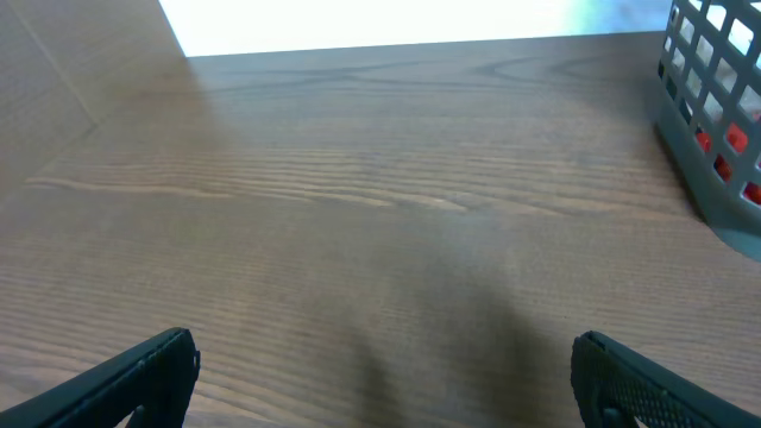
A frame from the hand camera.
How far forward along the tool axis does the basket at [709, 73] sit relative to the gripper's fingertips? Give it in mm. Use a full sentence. The fingertips would come level with the basket after a forward move of 197 millimeters.
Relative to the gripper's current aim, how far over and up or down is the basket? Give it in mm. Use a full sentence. Getting the TCP in line with the basket takes 215 millimeters right and 45 millimeters up.
